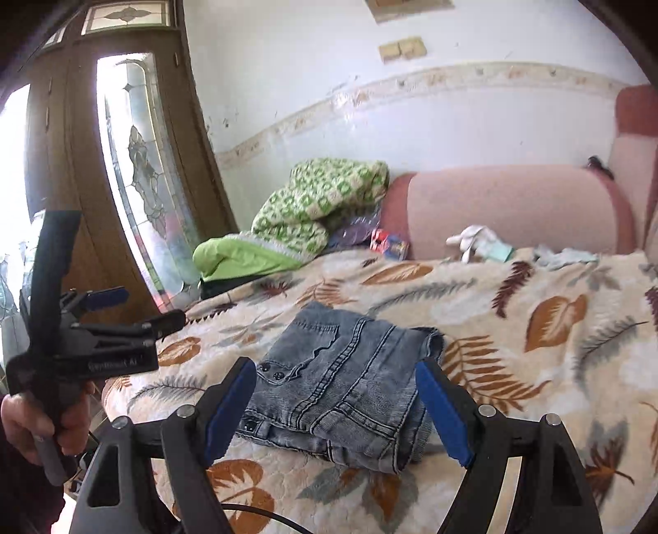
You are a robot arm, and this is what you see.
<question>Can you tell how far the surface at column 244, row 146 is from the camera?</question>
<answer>43.6 in</answer>
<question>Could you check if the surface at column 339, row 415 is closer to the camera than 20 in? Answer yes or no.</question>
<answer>yes</answer>
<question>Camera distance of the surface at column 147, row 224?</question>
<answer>34.2 in</answer>
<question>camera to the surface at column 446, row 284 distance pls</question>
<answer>18.9 in</answer>
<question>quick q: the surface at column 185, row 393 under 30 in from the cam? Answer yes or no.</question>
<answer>yes</answer>
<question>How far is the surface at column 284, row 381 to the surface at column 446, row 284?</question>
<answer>14.5 in</answer>
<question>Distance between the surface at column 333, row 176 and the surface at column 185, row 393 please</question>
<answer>29.7 in</answer>
